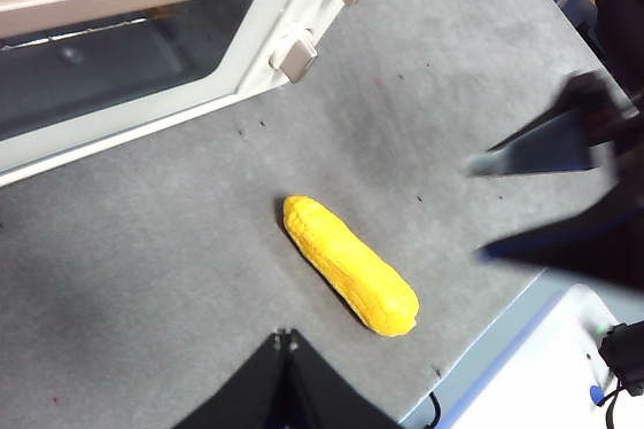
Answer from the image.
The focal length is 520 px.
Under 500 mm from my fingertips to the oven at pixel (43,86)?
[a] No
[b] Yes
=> b
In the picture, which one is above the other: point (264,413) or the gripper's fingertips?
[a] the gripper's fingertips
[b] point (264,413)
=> a
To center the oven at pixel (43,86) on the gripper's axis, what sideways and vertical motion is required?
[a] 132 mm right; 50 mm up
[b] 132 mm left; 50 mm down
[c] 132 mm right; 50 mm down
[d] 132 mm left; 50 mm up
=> d
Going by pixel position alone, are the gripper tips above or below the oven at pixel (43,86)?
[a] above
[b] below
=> b
